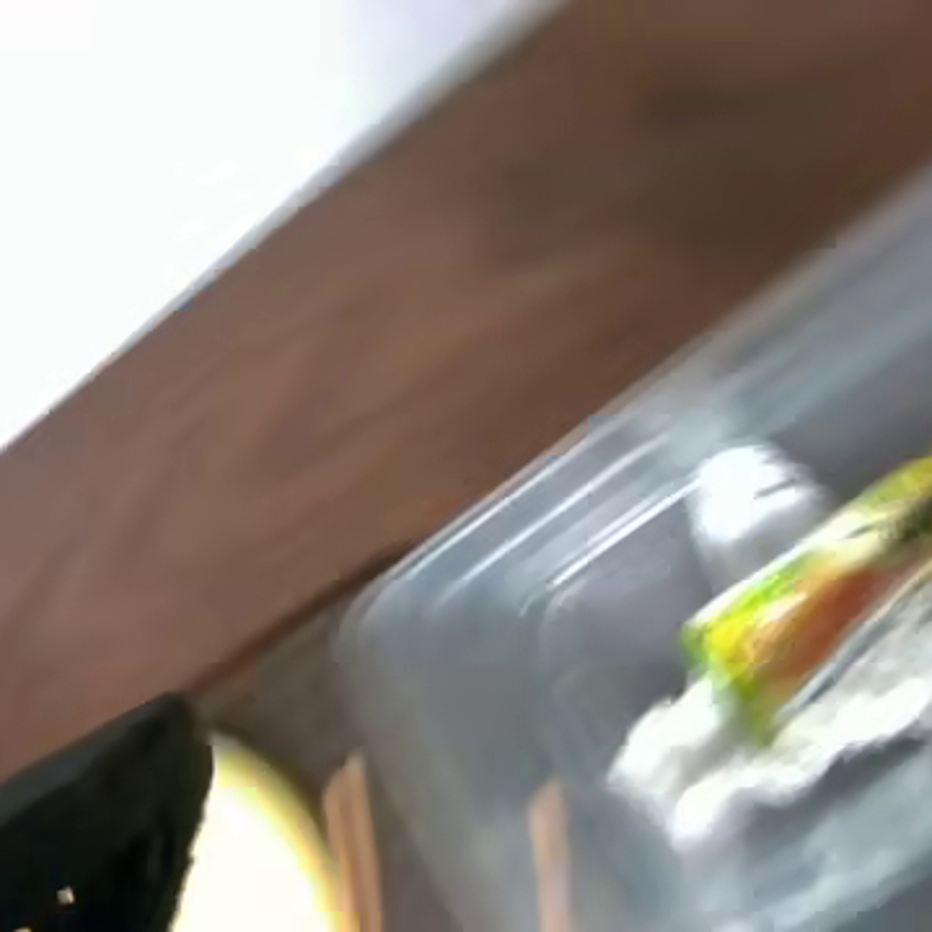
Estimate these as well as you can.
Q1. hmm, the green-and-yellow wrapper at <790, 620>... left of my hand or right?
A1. right

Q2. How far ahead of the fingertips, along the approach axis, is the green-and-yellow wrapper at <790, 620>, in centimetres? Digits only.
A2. 16.0

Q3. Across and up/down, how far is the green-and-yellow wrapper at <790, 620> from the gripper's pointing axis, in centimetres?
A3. 6.9 right / 9.2 down

